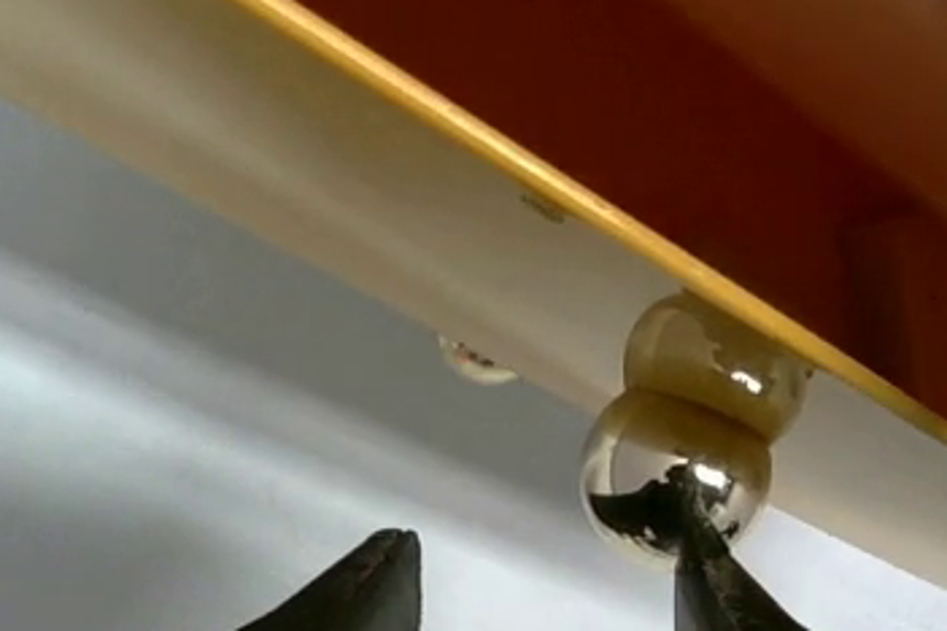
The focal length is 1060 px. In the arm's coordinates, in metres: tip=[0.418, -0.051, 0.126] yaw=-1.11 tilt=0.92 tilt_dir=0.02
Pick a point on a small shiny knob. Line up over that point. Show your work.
Small shiny knob: pixel (673, 473)
Spot straight below the gripper: (323, 475)
Error right in the image: about 0.008 m
Error up in the image: about 0.014 m
Image right, in the arm's axes = (cos(yaw), sin(yaw)) = (cos(-1.11), sin(-1.11)) = (0.445, -0.896)
Image up, in the arm's axes = (-sin(yaw), cos(yaw)) = (0.896, 0.445)
Move = error right * image right + error up * image up = 0.008 * (0.445, -0.896) + 0.014 * (0.896, 0.445) = (0.016, -0.001) m
Goal = tip + move = (0.418, -0.051) + (0.016, -0.001) = (0.434, -0.052) m
Length of the move = sqrt(0.016^2 + (-0.001)^2) = 0.016 m
Lined up already (within 0.02 m)? 0.016 < 0.02, so yes
